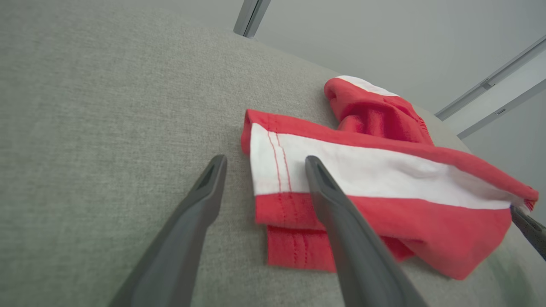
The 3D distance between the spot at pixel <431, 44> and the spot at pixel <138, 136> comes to 90.4 cm.
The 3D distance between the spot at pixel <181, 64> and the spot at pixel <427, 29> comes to 79.5 cm.
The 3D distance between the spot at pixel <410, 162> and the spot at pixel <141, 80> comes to 18.7 cm.
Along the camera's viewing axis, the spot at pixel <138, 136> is 11.6 cm out.
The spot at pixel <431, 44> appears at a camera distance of 68.8 cm.
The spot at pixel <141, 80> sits 14.0 cm from the camera.
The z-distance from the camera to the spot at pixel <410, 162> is 13.5 cm.
